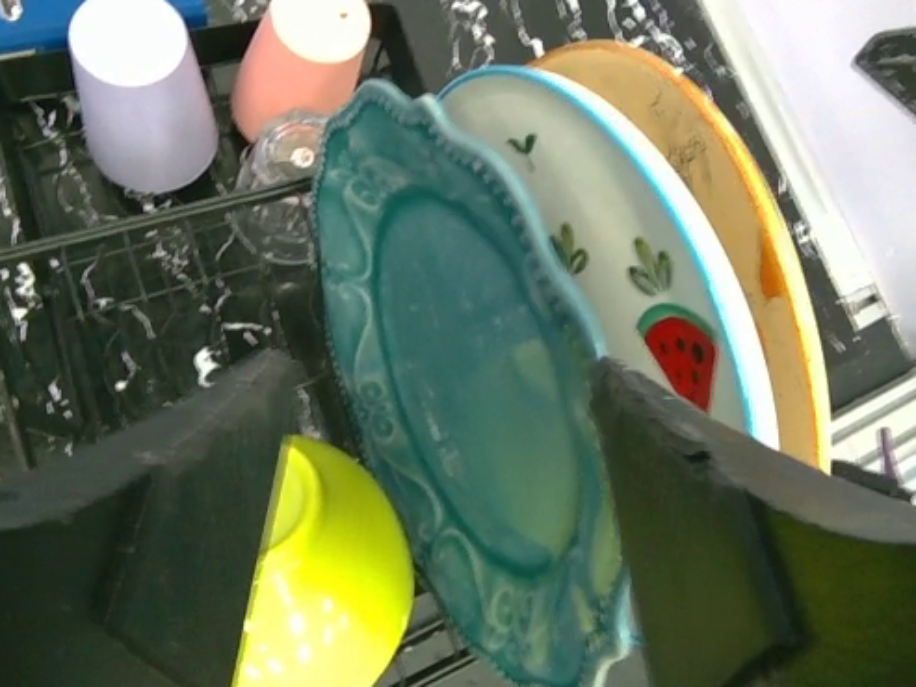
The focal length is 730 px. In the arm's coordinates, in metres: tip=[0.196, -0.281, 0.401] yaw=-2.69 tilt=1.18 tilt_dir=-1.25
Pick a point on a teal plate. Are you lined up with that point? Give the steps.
Teal plate: at (472, 420)
Where the gripper would land if it went straight down: (277, 460)
Error right in the picture: about 0.044 m
Error up in the picture: about 0.002 m
Picture right, in the arm's axes = (cos(yaw), sin(yaw)) = (cos(-2.69), sin(-2.69)) = (-0.900, -0.436)
Picture up, in the arm's axes = (-sin(yaw), cos(yaw)) = (0.436, -0.900)
Move = error right * picture right + error up * picture up = 0.044 * (-0.900, -0.436) + 0.002 * (0.436, -0.900) = (-0.039, -0.021) m
Goal = tip + move = (0.196, -0.281) + (-0.039, -0.021) = (0.157, -0.302) m
Distance to move = sqrt((-0.039)^2 + (-0.021)^2) = 0.044 m
Lined up (within 0.02 m)? 0.044 >= 0.02, so no
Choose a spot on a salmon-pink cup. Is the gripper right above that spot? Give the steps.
Salmon-pink cup: at (305, 51)
Where the gripper would land if it went straight down: (277, 460)
Error right in the picture: about -0.015 m (as if seen from straight overhead; perspective puts the point's pixel right of the landing spot)
Error up in the picture: about 0.227 m
Picture right, in the arm's axes = (cos(yaw), sin(yaw)) = (cos(-2.69), sin(-2.69)) = (-0.900, -0.436)
Picture up, in the arm's axes = (-sin(yaw), cos(yaw)) = (0.436, -0.900)
Move = error right * picture right + error up * picture up = -0.015 * (-0.900, -0.436) + 0.227 * (0.436, -0.900) = (0.112, -0.198) m
Goal = tip + move = (0.196, -0.281) + (0.112, -0.198) = (0.308, -0.479) m
Distance to move = sqrt(0.112^2 + (-0.198)^2) = 0.227 m
Lined up (within 0.02 m)? 0.227 >= 0.02, so no
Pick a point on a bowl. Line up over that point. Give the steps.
Bowl: at (322, 587)
Where the gripper would land if it went straight down: (277, 460)
Error right in the picture: about -0.006 m (as if seen from straight overhead; perspective puts the point's pixel right of the landing spot)
Error up in the picture: about -0.054 m
Picture right, in the arm's axes = (cos(yaw), sin(yaw)) = (cos(-2.69), sin(-2.69)) = (-0.900, -0.436)
Picture up, in the arm's axes = (-sin(yaw), cos(yaw)) = (0.436, -0.900)
Move = error right * picture right + error up * picture up = -0.006 * (-0.900, -0.436) + (-0.054) * (0.436, -0.900) = (-0.018, 0.051) m
Goal = tip + move = (0.196, -0.281) + (-0.018, 0.051) = (0.178, -0.230) m
Distance to move = sqrt((-0.018)^2 + 0.051^2) = 0.054 m
Lined up before moving (within 0.02 m)? 0.054 >= 0.02, so no
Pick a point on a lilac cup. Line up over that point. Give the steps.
Lilac cup: at (140, 88)
Where the gripper would land if it went straight down: (277, 460)
Error right in the picture: about -0.102 m
Error up in the picture: about 0.188 m
Picture right, in the arm's axes = (cos(yaw), sin(yaw)) = (cos(-2.69), sin(-2.69)) = (-0.900, -0.436)
Picture up, in the arm's axes = (-sin(yaw), cos(yaw)) = (0.436, -0.900)
Move = error right * picture right + error up * picture up = -0.102 * (-0.900, -0.436) + 0.188 * (0.436, -0.900) = (0.174, -0.125) m
Goal = tip + move = (0.196, -0.281) + (0.174, -0.125) = (0.370, -0.406) m
Distance to move = sqrt(0.174^2 + (-0.125)^2) = 0.214 m
Lined up before moving (within 0.02 m)? 0.214 >= 0.02, so no
